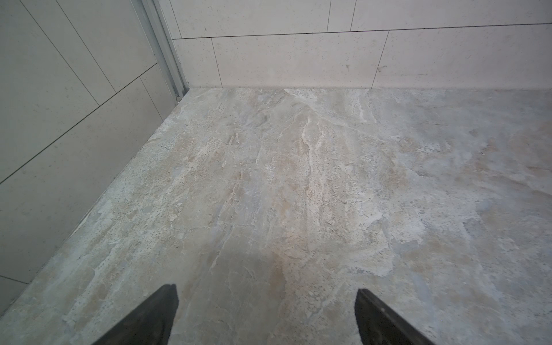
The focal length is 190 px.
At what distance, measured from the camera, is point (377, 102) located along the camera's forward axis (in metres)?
0.315

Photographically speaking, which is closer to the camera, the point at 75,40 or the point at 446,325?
the point at 446,325

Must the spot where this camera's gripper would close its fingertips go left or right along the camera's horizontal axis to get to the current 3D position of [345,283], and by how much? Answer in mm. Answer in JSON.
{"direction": "right", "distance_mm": 66}

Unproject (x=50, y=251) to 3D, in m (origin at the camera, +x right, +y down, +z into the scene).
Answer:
(-0.265, 0.077, 0.235)

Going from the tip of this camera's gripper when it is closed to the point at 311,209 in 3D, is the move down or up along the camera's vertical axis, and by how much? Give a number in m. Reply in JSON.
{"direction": "up", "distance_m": 0.025}

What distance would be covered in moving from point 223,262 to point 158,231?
0.080 meters

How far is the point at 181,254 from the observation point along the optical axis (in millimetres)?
184

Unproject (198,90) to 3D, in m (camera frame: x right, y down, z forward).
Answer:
(-0.139, -0.176, 0.393)

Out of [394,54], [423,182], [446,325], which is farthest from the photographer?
[394,54]

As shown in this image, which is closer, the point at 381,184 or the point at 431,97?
the point at 381,184

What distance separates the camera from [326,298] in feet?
0.501

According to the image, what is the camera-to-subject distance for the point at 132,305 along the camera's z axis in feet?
0.525

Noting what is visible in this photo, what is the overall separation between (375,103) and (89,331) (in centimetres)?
42.4

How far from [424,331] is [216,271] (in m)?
0.162

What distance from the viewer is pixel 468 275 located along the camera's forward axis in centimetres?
15.5

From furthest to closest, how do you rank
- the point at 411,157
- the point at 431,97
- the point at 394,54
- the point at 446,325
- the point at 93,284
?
the point at 394,54, the point at 431,97, the point at 411,157, the point at 93,284, the point at 446,325

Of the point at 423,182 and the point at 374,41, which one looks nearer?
the point at 423,182

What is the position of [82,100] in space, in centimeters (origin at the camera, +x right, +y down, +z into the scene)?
(-25.4, -10.7, 26.6)

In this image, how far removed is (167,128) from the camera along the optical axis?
31.6 cm

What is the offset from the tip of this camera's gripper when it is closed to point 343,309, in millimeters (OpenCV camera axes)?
(59, 39, 53)

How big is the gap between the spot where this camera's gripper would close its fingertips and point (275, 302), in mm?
71

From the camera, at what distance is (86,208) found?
0.898 feet

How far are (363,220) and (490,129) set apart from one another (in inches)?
9.27

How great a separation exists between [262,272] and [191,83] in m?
0.424

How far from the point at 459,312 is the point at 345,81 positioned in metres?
0.363

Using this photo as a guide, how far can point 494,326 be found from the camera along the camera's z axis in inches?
5.30

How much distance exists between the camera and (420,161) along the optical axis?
0.762 feet
